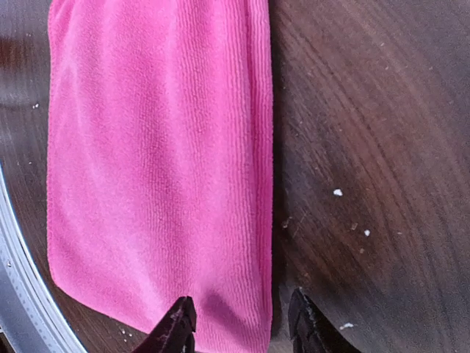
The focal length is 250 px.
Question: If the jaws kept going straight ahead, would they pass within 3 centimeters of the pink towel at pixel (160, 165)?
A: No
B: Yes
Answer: A

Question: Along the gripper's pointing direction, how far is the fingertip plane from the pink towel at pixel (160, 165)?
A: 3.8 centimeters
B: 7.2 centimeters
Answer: A

